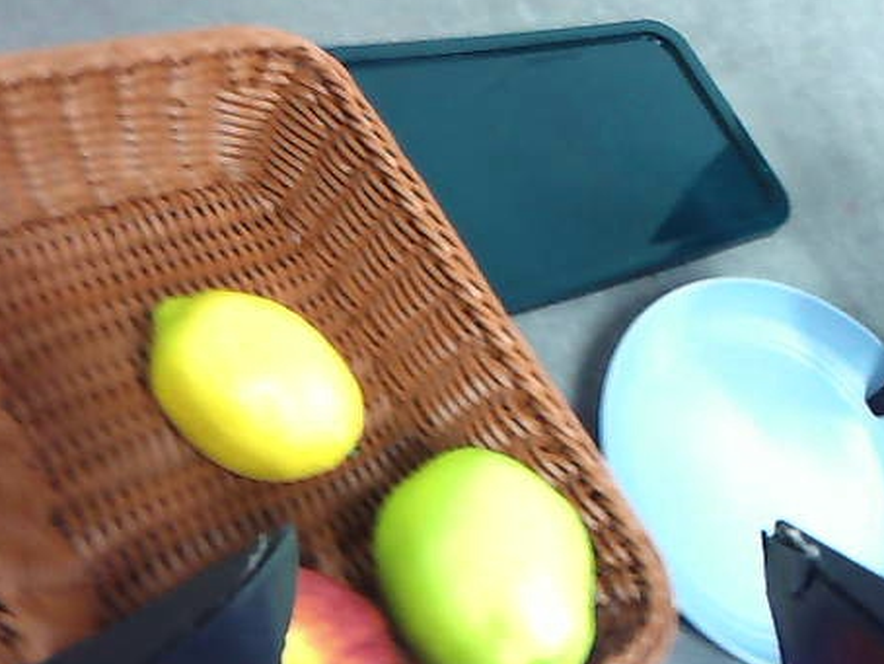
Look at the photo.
Sweeping the gripper from the image's right edge toward its left edge, which object does it meet first, the yellow-green apple at (485, 575) or the lemon at (257, 384)? the yellow-green apple
With scissors working up from the picture's bottom, which of the yellow-green apple at (485, 575) or the lemon at (257, 384) do they reach first? the yellow-green apple
Is a rightward move in the image the correct choice for getting from the yellow-green apple at (485, 575) to the lemon at (257, 384)? no
